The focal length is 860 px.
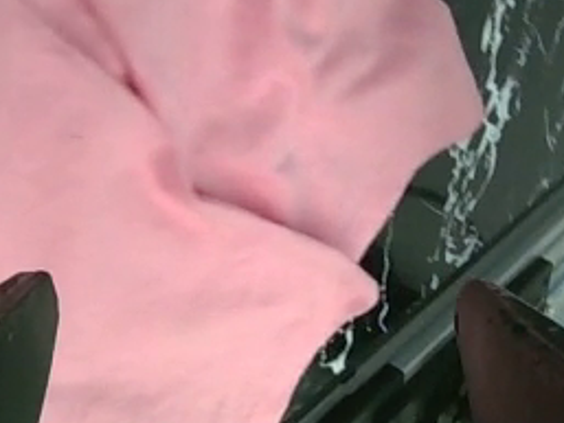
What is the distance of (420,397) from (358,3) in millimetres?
265

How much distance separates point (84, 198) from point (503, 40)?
10.19 inches

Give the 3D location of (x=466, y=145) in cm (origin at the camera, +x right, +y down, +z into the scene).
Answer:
(9.4, -3.4, 43.9)

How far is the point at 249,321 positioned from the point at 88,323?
0.079 metres

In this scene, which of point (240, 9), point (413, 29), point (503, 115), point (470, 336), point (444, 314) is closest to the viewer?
point (470, 336)

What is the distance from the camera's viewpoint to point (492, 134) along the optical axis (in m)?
0.457

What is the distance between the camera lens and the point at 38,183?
0.232 metres

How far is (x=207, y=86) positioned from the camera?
10.58 inches

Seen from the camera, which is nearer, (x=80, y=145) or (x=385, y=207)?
(x=80, y=145)

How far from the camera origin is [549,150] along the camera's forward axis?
533 millimetres

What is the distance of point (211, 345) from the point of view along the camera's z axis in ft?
1.051

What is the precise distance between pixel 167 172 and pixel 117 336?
0.191ft

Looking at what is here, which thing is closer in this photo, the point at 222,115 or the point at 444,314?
the point at 222,115

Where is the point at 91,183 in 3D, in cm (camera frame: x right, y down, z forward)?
(-5.5, -0.8, 24.7)

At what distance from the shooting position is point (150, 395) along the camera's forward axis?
0.999 feet

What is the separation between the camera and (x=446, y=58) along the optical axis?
35.8 centimetres

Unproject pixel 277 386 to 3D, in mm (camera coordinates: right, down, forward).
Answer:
(-2, 73, 359)

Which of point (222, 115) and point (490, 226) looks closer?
point (222, 115)

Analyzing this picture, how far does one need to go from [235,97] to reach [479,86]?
0.184 meters

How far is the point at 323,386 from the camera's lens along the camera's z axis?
1.391ft

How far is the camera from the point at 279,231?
12.44 inches

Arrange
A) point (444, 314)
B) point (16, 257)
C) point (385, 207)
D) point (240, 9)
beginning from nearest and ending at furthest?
point (16, 257) < point (240, 9) < point (385, 207) < point (444, 314)

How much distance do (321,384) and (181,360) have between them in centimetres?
12.4
